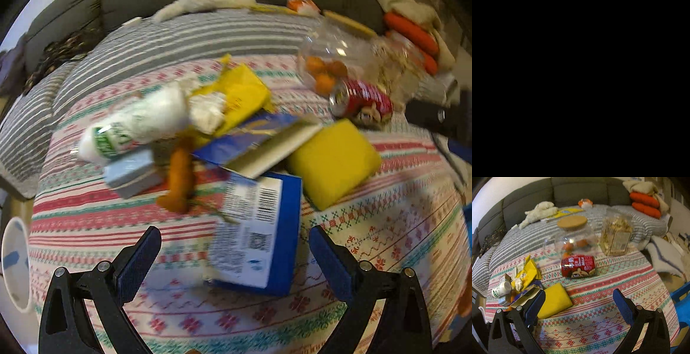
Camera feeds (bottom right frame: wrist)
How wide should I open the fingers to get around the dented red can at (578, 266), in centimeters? ~5.9 cm.
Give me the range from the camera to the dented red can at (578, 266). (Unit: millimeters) ~199 mm.
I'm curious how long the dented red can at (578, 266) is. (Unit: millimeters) ~85 mm.
